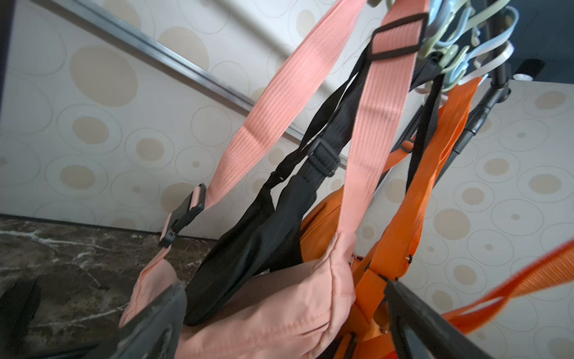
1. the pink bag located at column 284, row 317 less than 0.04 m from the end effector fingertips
No
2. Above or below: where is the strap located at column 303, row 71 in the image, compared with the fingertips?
Above
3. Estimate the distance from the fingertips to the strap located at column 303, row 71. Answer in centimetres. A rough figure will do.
16
